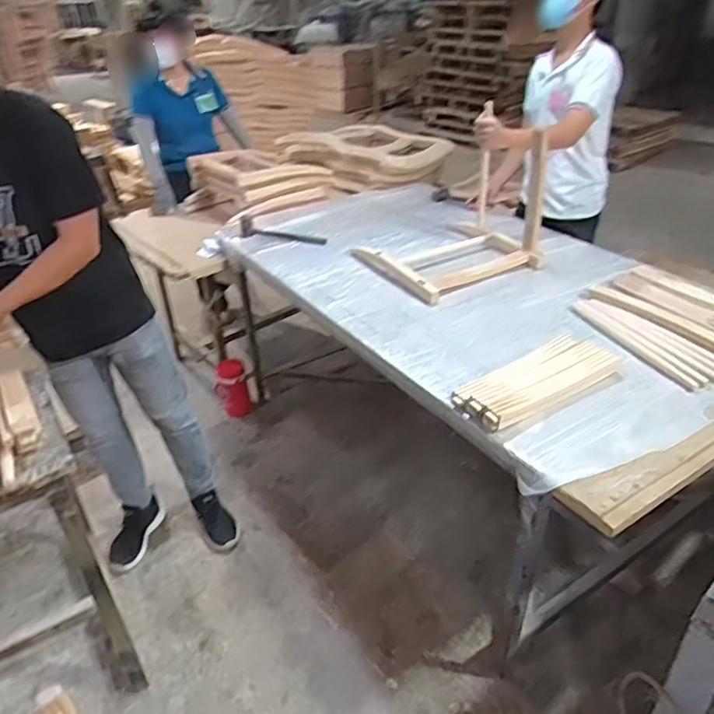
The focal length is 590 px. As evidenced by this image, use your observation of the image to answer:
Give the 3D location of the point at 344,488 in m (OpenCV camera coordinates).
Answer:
(-0.042, 0.452, 2.026)

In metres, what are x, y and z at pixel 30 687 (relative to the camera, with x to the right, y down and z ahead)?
(-0.849, 0.861, 1.529)

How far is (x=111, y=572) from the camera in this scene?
5.860 ft

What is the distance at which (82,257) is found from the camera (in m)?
1.345

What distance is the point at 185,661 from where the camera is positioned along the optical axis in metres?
1.581

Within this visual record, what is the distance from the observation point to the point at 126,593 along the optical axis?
178.3 cm

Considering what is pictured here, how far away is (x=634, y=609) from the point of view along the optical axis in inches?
65.65

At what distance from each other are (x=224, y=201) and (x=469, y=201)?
41.22 inches

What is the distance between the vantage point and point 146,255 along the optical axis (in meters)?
2.280

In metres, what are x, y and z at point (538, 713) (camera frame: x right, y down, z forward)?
(0.451, 0.885, 1.458)

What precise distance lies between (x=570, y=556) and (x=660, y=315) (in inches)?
32.74

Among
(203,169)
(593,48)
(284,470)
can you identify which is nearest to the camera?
(593,48)

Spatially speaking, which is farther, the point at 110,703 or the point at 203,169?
the point at 203,169

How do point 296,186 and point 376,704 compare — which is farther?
point 296,186

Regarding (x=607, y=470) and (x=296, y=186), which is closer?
(x=607, y=470)

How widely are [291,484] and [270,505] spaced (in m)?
0.120

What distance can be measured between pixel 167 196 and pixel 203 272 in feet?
1.972

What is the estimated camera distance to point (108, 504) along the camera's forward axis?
6.156 ft

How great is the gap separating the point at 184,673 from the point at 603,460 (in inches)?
47.43

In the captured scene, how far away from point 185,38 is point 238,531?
2068mm

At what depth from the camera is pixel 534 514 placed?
1156 millimetres

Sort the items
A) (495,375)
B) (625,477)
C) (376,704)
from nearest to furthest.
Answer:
(625,477), (495,375), (376,704)

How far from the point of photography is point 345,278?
6.094 feet
